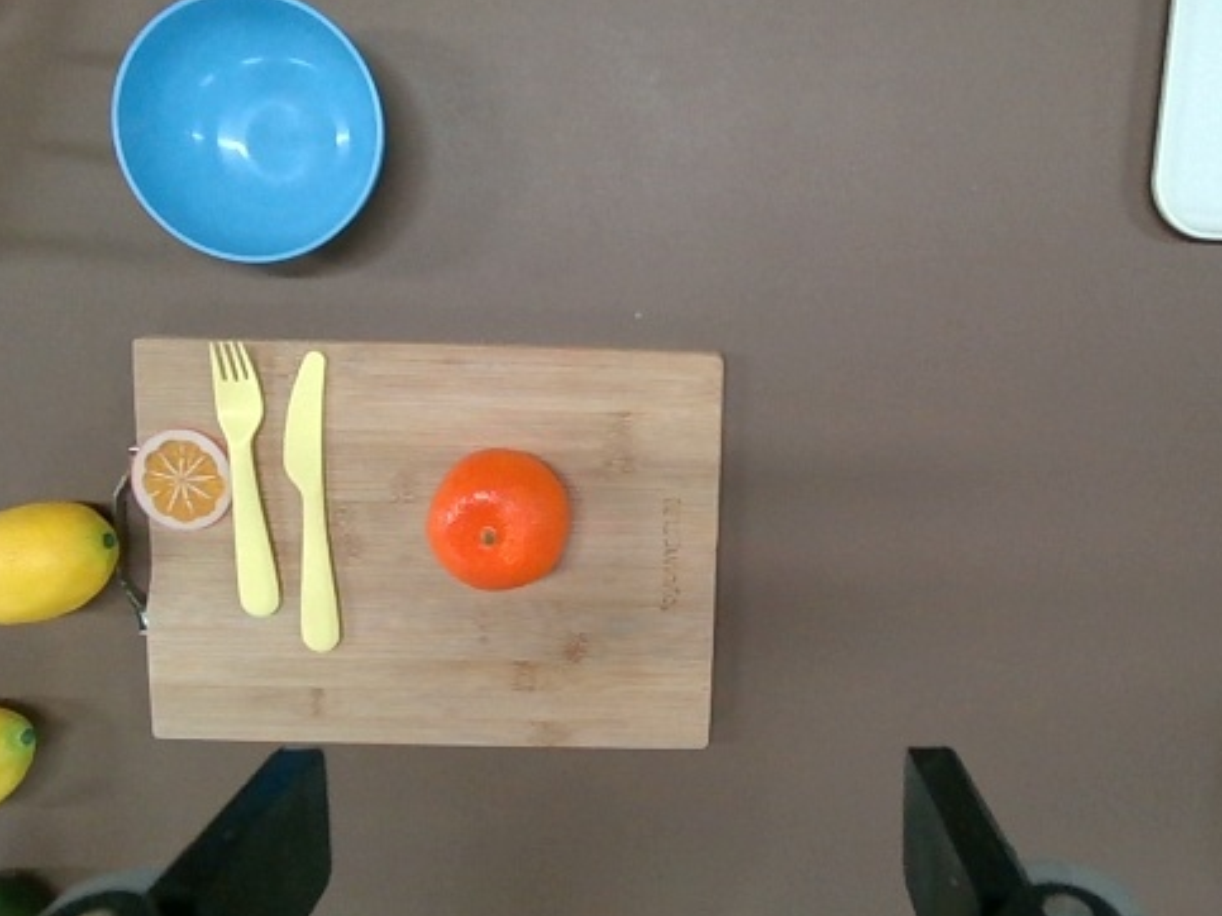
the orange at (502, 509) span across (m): 0.07
